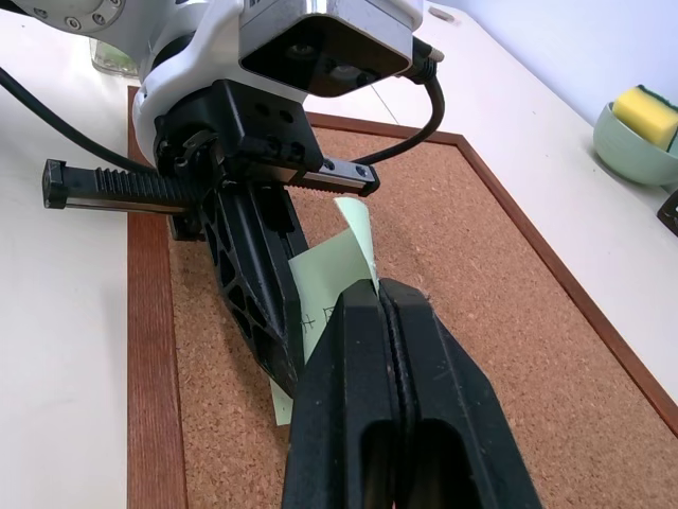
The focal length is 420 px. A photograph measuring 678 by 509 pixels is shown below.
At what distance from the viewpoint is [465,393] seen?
0.063 metres

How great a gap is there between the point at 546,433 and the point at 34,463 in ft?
0.707

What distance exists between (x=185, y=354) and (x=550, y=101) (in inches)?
25.53

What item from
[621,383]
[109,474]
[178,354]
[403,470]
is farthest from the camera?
[621,383]

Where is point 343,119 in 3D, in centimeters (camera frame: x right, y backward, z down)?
(0.9, -34.6, -11.3)

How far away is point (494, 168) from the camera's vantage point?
16.23 inches

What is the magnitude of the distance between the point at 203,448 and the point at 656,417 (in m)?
0.249

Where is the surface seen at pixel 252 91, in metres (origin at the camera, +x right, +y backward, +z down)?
(-0.028, -0.147, -0.058)

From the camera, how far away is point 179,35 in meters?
0.165

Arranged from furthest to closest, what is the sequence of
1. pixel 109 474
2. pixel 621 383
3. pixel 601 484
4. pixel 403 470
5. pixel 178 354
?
pixel 621 383, pixel 601 484, pixel 178 354, pixel 109 474, pixel 403 470

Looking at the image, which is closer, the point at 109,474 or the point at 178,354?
the point at 109,474

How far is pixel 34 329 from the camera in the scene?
169 millimetres

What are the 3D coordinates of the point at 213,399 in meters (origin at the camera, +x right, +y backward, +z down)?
(-0.046, -0.161, 0.056)

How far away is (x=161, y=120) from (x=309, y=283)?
0.279 feet

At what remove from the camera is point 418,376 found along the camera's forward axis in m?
0.063

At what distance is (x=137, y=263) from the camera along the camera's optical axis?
18.9cm

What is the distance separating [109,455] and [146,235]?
97 mm

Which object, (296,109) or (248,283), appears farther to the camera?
(296,109)

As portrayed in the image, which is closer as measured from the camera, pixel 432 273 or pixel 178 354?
pixel 178 354

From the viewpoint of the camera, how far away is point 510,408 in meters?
0.205

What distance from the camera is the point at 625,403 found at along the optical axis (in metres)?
0.236

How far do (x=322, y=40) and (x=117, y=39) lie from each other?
0.124 metres

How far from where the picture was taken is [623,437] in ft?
0.717
